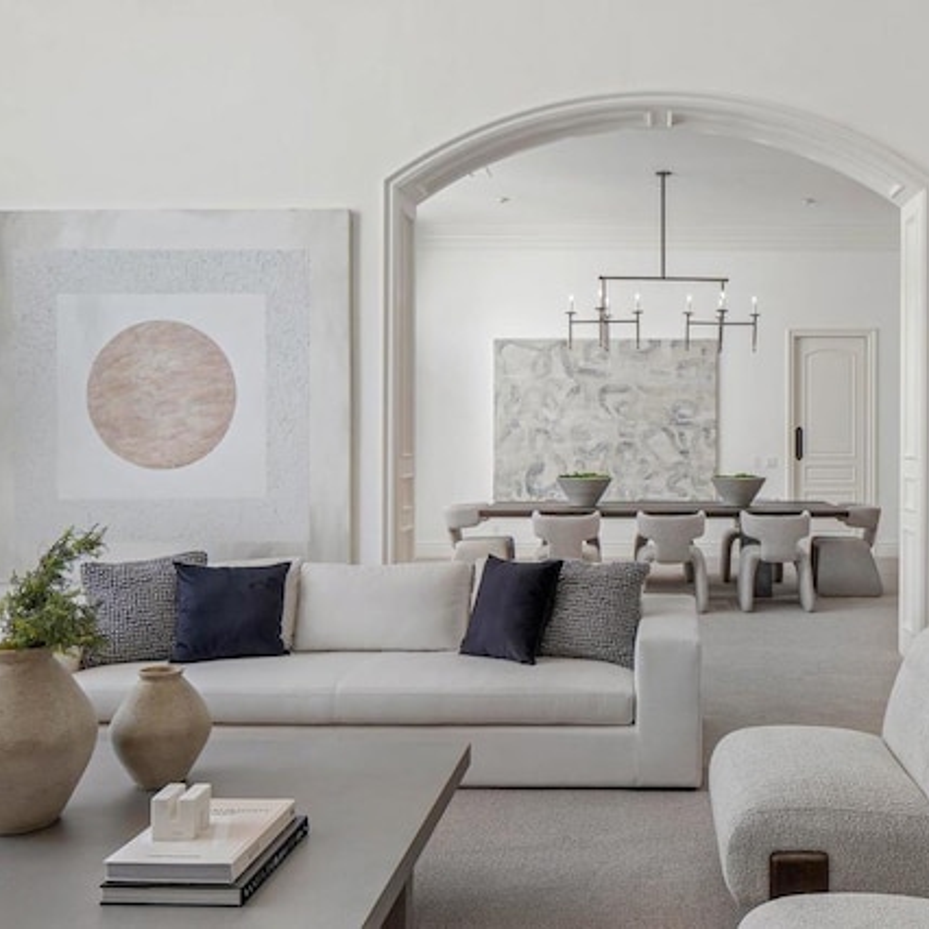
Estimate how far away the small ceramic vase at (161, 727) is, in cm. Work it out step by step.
Opposite edges: (156, 663), (156, 791)
True size ~ 30.0 cm
Apparent size = 791 - 663 = 128 px
Focal length ~ 1070 px
Distance from the camera = focal length * true size / apparent size = 1070 * 30.0 / 128 = 250.8 cm
